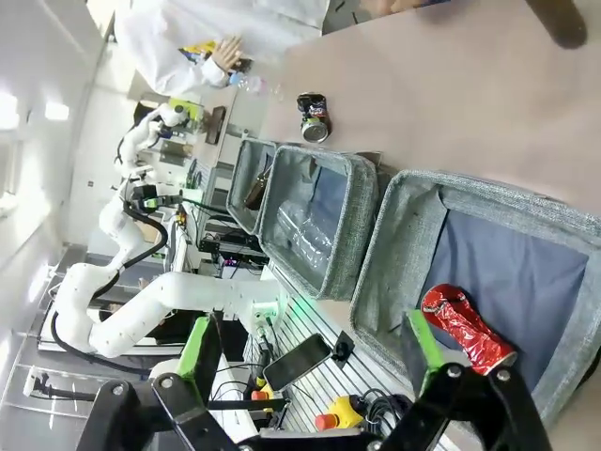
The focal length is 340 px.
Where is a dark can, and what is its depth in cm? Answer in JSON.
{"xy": [315, 126], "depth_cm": 70.1}
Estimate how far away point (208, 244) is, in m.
2.67
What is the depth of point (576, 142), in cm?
26.7
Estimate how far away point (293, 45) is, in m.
1.05
